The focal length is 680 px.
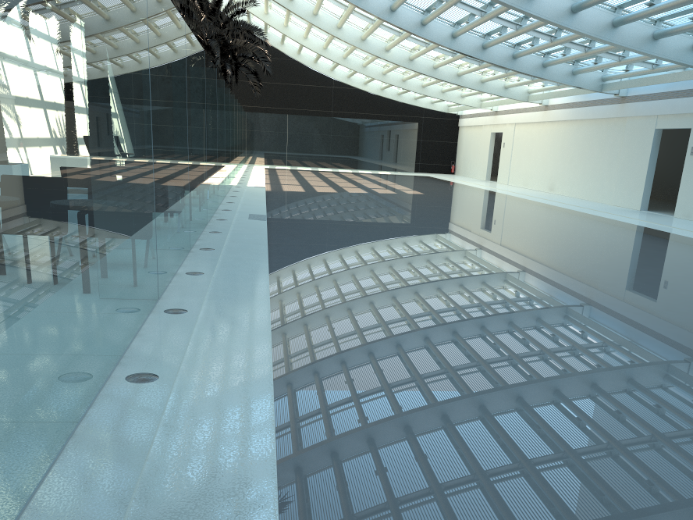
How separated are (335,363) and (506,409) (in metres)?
1.28

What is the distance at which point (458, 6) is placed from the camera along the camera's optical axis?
17.9 metres

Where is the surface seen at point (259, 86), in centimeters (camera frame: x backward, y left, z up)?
(-3863, 465, 914)

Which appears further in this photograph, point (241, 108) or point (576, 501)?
point (241, 108)

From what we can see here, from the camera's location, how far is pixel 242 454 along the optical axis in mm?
3211

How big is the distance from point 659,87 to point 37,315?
67.1 feet

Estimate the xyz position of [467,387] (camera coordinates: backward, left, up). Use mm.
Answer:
(-4357, -787, -825)

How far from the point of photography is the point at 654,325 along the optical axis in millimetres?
6334

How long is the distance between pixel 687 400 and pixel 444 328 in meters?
2.08

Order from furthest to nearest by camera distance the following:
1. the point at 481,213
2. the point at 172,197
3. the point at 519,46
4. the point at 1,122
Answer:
the point at 519,46
the point at 481,213
the point at 172,197
the point at 1,122

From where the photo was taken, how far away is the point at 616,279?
28.6ft

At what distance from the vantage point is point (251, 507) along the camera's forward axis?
8.91 ft

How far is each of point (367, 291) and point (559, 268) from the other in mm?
3429

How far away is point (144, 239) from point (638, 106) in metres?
19.0

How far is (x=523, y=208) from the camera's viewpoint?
19.5 metres

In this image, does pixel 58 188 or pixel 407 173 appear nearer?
pixel 58 188

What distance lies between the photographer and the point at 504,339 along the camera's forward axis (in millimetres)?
5593

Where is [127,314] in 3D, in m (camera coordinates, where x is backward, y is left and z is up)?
(-4.70, 1.50, -0.37)

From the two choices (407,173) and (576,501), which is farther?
(407,173)

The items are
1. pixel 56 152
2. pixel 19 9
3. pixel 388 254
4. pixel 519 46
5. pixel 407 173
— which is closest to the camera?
pixel 19 9

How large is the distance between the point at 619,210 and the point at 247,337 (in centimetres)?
1721

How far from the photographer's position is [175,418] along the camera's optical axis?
356 centimetres

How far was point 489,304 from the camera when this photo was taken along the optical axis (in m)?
6.87
